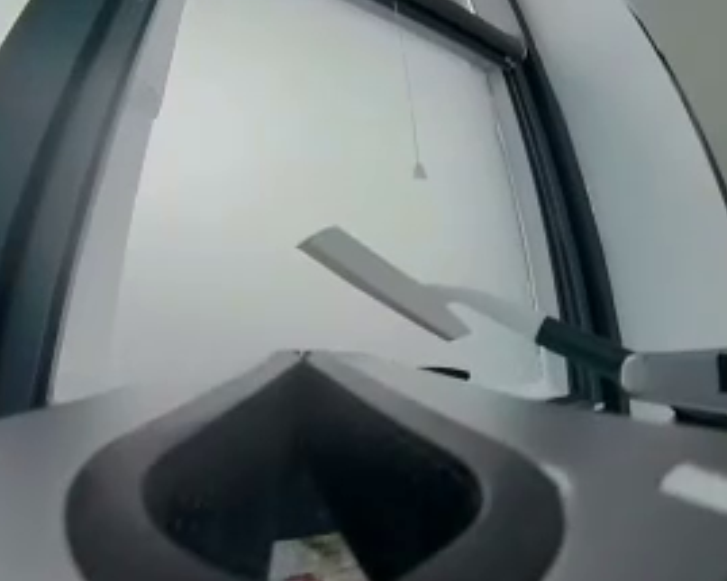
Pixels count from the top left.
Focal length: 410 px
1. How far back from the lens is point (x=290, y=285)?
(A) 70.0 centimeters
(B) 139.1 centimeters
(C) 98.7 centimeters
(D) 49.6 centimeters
D
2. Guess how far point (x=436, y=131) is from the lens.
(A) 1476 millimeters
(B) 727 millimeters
B
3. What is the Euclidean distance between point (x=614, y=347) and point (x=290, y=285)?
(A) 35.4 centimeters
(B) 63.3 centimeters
A
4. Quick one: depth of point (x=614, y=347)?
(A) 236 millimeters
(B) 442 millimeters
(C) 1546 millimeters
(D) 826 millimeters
A
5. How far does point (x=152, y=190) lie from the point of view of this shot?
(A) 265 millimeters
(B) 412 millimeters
B
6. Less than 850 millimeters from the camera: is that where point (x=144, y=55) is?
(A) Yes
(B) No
A
